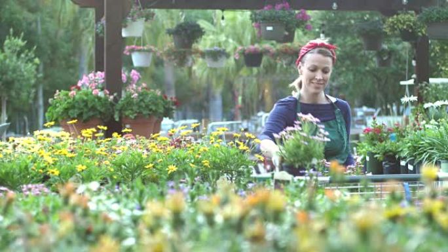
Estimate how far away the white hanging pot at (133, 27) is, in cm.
1268.0
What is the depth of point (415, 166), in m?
8.680
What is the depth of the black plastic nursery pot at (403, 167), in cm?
916.4
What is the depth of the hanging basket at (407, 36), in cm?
1395.3
